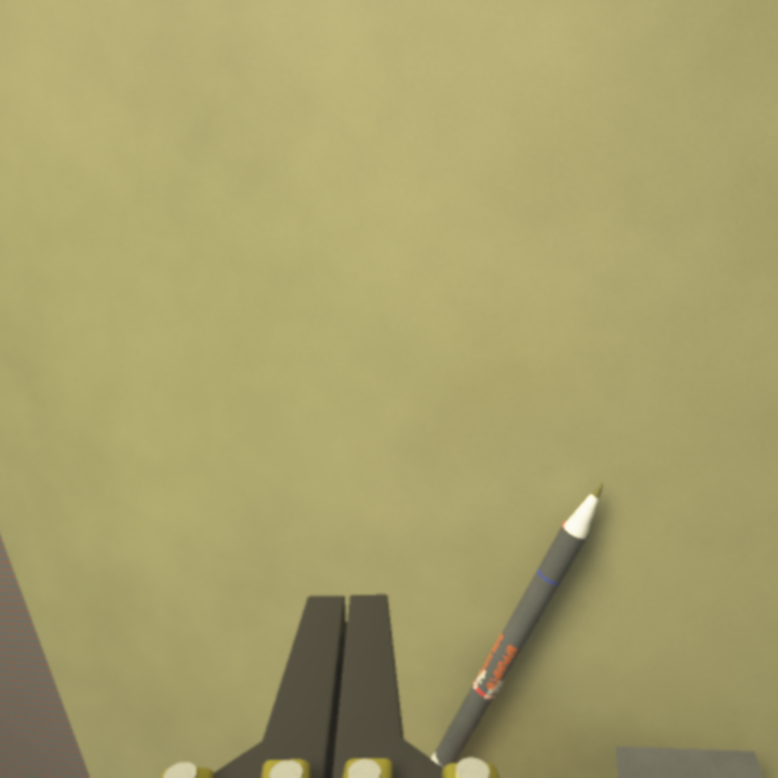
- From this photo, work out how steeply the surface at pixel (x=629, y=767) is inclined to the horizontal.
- 90 degrees
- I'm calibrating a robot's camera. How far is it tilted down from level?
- 67 degrees
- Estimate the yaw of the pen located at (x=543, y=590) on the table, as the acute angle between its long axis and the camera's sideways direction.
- 70 degrees
